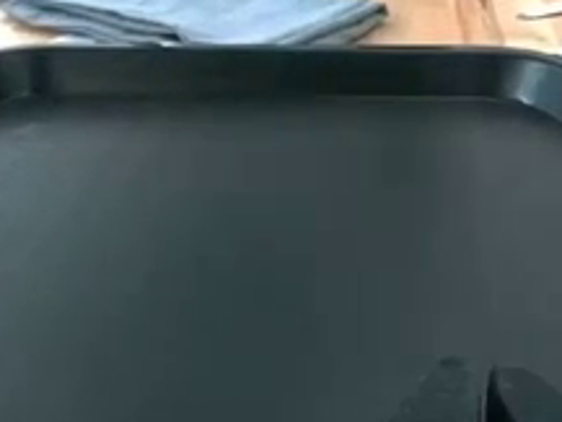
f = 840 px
[request] Of the spot at (410, 293) and the spot at (247, 407), is the latter farther from the camera?
[reply] no
[request] Of the spot at (332, 387) and the spot at (216, 252), is the latter farther from the camera?
[reply] yes
[request] Of the spot at (547, 86) and the spot at (371, 242), is the latter farther from the camera?
[reply] no
[request] What depth does the camera see the spot at (459, 283) at?
[reply] Looks like 29.7 cm.
[request] Distance, the spot at (459, 283) to the spot at (332, 387)?
[reply] Somewhere around 7.0 cm.
[request] what is distance between the spot at (216, 252) and the spot at (371, 242)
[reply] They're about 5.9 cm apart.
